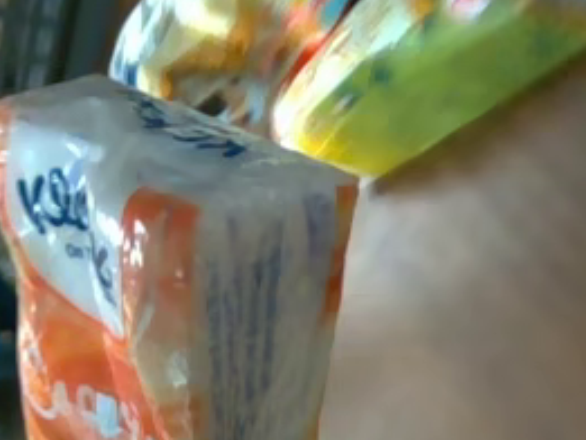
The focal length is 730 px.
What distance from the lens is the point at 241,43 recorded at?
328mm

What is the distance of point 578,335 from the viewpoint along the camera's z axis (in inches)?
9.48

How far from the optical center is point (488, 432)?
26.6 centimetres

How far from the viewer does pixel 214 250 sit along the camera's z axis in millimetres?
86

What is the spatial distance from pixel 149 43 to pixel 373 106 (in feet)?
0.368

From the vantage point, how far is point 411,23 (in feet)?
0.785

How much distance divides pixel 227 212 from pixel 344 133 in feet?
0.658

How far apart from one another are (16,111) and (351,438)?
0.818 feet

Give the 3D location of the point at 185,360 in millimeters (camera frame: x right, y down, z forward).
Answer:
(-13, 17, 88)

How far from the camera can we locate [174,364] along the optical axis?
88 millimetres

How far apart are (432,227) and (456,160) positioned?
1.10 inches

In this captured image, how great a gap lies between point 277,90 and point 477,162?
4.21 inches

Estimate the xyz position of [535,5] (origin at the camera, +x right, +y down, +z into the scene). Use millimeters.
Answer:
(68, -61, 218)

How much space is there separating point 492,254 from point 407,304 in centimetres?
4.8

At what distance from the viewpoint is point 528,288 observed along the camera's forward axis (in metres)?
0.257

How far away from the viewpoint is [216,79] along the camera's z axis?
1.068 ft

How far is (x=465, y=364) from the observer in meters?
0.277

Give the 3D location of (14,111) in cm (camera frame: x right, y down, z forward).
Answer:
(-4.7, -1.9, 11.9)
